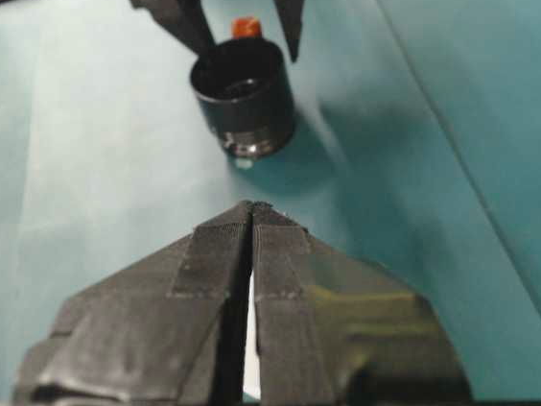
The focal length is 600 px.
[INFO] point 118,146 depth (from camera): 52.5 cm
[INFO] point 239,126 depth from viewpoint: 43.4 cm
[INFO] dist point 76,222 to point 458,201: 29.1 cm
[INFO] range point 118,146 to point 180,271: 46.3 cm
